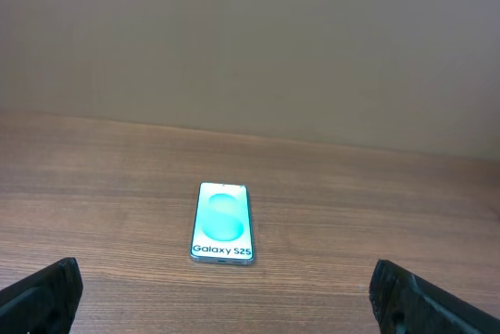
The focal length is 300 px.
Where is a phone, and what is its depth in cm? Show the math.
Location: (223, 233)
Edge pixels: (195, 221), (251, 225)
Size in pixels = √((251 − 195)² + (225 − 221)²) = 56 px
Physical size ≈ 6.8 cm
Distance from the camera = focal length × physical size / size in pixels = 300 × 6.8 / 56 = 36.4 cm
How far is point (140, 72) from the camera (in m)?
0.56
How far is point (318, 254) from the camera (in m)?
0.35
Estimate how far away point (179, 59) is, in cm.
54.8
